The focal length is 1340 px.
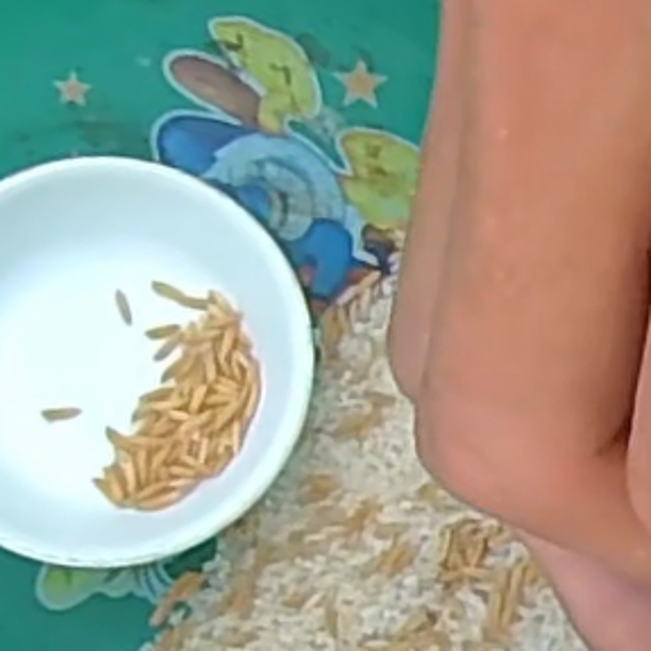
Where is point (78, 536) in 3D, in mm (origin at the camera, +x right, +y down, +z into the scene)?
(-51, 44, 284)

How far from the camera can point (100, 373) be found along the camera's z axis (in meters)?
0.31

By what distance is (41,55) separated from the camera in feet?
1.07

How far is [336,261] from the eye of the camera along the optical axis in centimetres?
32.9

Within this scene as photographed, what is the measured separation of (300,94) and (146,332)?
0.07 m

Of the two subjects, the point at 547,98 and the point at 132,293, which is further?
the point at 132,293

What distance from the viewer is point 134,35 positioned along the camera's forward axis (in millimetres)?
332

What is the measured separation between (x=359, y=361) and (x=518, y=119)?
208mm

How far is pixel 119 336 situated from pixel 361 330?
5.7 cm

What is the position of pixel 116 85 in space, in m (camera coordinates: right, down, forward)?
(-0.050, -0.058, 0.329)

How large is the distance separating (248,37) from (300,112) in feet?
0.07

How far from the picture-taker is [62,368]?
312 millimetres

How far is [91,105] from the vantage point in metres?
0.33

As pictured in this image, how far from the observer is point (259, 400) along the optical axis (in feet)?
1.01

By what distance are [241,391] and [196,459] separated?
18 mm

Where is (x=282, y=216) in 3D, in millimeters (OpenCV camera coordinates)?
(-10, -27, 329)

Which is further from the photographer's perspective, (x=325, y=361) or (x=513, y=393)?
(x=325, y=361)

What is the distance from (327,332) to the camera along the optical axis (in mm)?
324

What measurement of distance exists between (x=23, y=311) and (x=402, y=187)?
9.6 cm

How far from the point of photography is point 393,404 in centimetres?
31.8

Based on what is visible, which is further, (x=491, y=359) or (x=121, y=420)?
(x=121, y=420)
